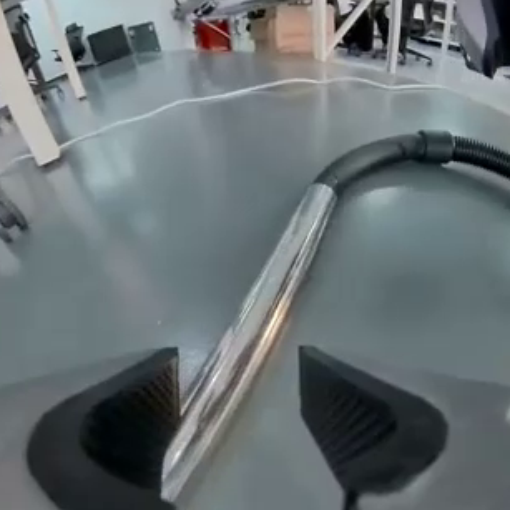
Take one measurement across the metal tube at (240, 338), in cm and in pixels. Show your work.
Actual size ≈ 3.5 cm
Edges: (225, 330), (267, 354)
Apparent size = √((267 − 225)² + (354 − 330)²) = 48 px
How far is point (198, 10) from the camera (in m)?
1.529
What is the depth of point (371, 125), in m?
0.422
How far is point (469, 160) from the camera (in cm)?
28.5
